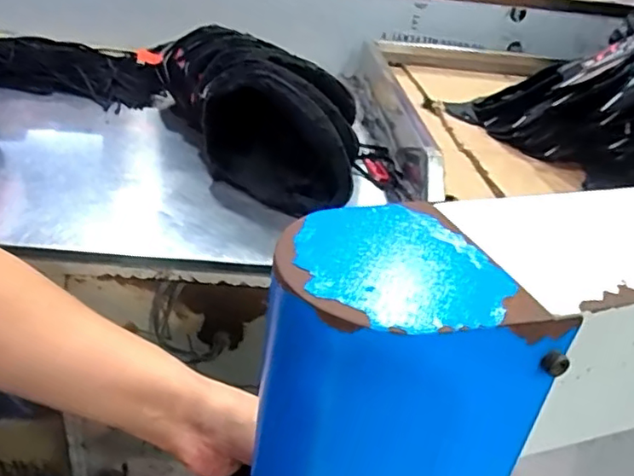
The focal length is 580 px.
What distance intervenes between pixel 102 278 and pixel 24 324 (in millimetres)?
220

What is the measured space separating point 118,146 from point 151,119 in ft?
0.30

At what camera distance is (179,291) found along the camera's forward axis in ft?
1.90

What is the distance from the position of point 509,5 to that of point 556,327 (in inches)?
39.51

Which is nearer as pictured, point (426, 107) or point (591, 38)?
point (426, 107)

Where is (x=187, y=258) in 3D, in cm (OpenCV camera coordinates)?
(-12.7, 2.0, 55.5)

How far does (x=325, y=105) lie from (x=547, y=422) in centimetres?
44.2

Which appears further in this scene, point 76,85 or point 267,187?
point 76,85

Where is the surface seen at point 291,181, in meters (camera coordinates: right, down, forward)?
(-0.029, -0.065, 0.663)

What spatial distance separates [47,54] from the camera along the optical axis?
2.945ft

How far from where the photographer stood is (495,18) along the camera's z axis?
3.591ft

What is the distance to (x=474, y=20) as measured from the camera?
1.11m

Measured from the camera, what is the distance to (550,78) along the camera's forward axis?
2.637 feet

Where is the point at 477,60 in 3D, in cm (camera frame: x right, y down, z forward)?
(28.9, -32.1, 105.8)

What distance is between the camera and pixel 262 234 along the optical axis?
1.940 feet

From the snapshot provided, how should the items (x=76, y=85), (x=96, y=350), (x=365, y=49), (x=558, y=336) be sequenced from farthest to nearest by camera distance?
(x=365, y=49) → (x=76, y=85) → (x=96, y=350) → (x=558, y=336)

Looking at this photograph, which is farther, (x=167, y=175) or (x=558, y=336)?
(x=167, y=175)

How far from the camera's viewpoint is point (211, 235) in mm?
582

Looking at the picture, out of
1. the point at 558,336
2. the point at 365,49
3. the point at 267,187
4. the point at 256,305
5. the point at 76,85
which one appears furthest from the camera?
the point at 365,49

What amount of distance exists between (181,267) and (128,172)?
0.19 m

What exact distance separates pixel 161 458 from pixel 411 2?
0.87m

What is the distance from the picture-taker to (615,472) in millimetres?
378

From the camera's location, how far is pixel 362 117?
0.89 metres
